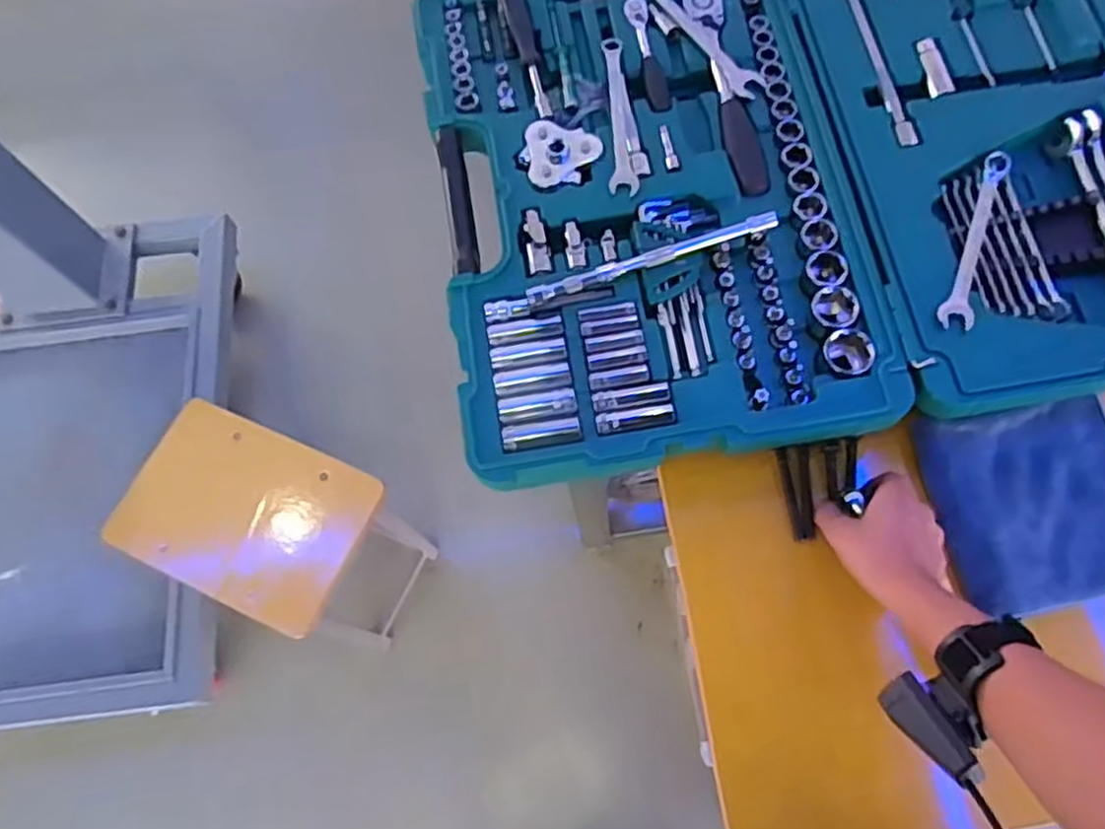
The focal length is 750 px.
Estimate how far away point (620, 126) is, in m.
0.71
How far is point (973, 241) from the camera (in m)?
0.66
